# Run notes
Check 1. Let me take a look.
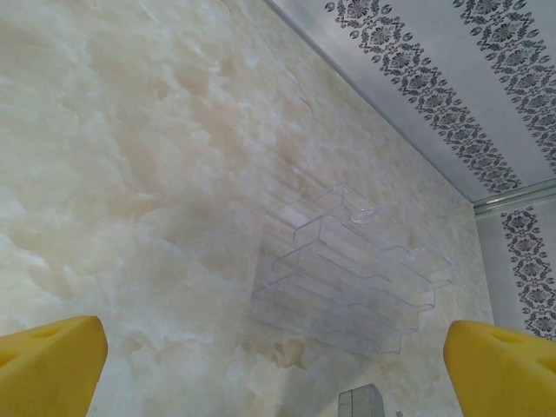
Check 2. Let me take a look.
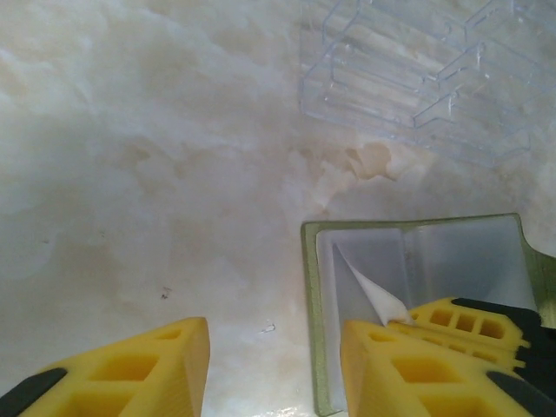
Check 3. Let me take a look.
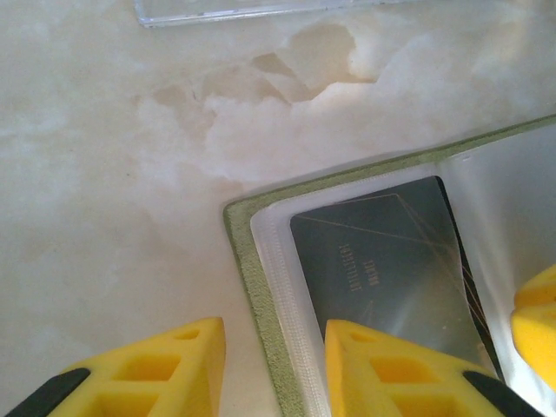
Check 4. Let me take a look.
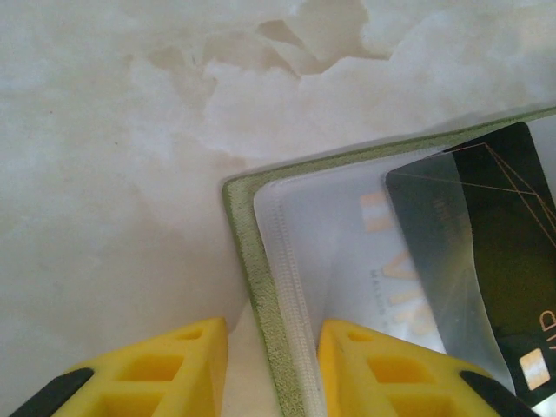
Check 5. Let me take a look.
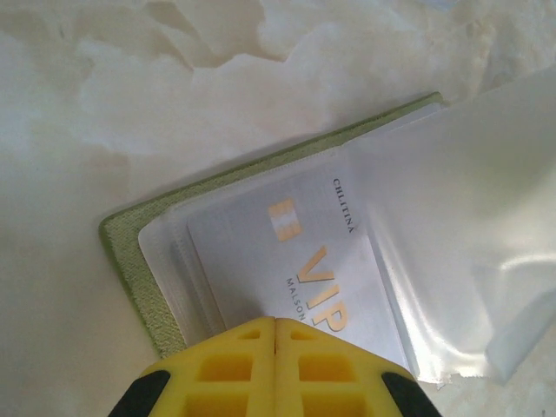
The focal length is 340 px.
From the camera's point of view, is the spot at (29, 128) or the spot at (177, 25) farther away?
The spot at (177, 25)

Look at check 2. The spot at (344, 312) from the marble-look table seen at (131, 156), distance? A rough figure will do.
About 6 in

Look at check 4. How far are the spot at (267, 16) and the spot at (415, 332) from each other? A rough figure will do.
About 4 in

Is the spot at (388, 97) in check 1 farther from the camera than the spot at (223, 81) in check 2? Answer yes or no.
Yes

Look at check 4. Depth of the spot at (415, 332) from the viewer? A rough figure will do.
About 4 in

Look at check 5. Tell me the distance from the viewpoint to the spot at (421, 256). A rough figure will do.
About 5 in

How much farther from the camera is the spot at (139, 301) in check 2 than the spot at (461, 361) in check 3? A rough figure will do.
3 in

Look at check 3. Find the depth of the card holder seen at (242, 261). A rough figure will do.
About 4 in

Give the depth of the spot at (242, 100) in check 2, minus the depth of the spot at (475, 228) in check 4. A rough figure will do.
3 in

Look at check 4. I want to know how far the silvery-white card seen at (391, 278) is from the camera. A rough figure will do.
About 4 in

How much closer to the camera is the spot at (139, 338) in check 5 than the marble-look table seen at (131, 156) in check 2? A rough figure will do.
3 in

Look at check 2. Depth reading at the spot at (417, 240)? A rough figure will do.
About 9 in

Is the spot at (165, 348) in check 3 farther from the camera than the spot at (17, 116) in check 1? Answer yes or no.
No

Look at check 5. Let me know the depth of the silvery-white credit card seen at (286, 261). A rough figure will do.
About 4 in

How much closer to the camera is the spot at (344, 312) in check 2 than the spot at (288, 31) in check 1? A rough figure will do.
11 in

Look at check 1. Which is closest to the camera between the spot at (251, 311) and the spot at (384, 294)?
The spot at (251, 311)

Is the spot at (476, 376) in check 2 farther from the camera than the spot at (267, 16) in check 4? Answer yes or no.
No

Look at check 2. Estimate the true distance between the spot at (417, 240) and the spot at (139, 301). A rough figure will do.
About 7 in

